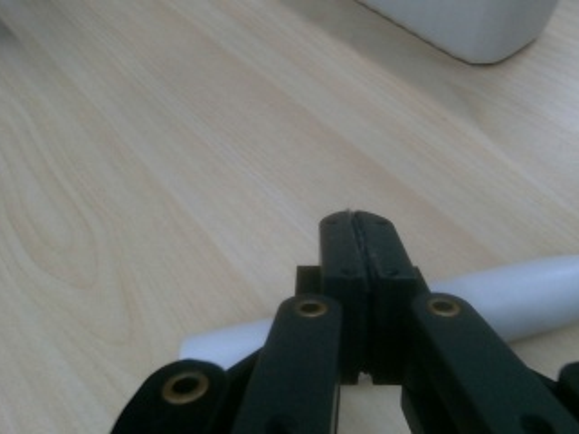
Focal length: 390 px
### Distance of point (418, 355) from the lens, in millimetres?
About 66 mm

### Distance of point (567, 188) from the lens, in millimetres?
About 167 mm

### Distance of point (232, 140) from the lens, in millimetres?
About 199 mm

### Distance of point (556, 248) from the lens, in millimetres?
About 153 mm

